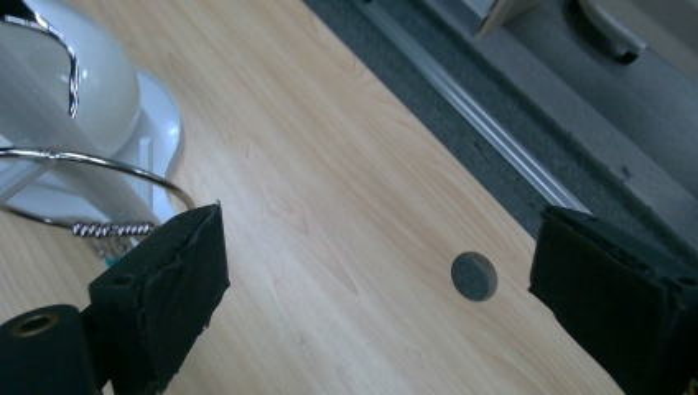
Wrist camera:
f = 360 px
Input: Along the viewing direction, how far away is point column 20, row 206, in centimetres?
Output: Its depth is about 29.0 cm.
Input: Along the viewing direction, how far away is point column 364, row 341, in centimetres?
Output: Its depth is about 31.0 cm.
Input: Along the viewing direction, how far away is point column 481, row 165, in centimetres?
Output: Its depth is about 116.8 cm.
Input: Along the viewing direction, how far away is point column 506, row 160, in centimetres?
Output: Its depth is about 119.5 cm.
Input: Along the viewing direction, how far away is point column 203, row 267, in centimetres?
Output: Its depth is about 8.0 cm.
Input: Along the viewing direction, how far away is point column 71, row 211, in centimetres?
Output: Its depth is about 29.7 cm.
